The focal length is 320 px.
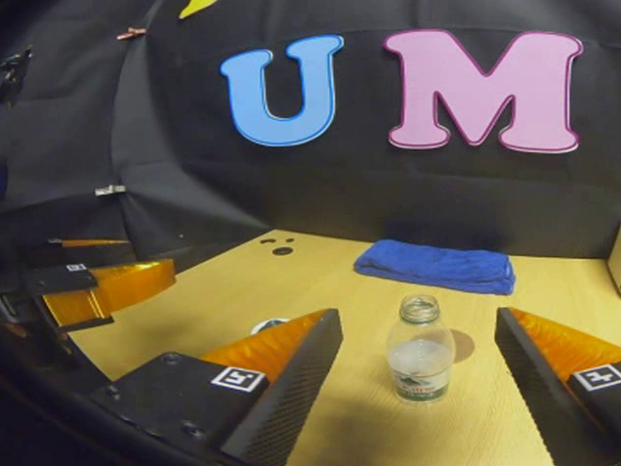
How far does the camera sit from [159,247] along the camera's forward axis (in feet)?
3.293

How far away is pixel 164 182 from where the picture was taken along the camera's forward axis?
0.904 meters

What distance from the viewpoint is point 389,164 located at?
70.3cm

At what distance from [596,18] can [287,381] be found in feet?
2.655

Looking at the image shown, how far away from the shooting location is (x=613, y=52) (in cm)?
32.5

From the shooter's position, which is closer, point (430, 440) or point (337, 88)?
point (430, 440)

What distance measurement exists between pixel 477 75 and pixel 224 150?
0.685 metres

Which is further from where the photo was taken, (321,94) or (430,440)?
(321,94)

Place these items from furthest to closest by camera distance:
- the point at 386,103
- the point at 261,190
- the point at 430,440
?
the point at 261,190
the point at 386,103
the point at 430,440

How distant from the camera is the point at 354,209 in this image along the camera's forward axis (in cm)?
80.5

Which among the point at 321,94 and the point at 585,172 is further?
the point at 321,94

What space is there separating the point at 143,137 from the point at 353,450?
0.997 meters

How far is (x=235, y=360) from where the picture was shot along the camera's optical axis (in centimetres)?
10.9

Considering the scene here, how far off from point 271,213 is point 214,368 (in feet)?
2.801

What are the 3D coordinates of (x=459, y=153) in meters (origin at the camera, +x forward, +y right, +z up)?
(0.610, 0.309, 0.195)

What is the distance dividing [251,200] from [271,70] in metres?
0.412

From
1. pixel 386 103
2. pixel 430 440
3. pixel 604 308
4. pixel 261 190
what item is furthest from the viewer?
pixel 261 190

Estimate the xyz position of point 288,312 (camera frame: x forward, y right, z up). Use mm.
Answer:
(653, -52, -183)

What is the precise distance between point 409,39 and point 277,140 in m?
0.423

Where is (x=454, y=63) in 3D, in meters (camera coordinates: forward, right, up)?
(0.523, 0.267, 0.399)

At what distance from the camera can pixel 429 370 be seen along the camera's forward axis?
288 millimetres

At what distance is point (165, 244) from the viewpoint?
3.280ft

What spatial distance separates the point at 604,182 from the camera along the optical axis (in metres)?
0.461
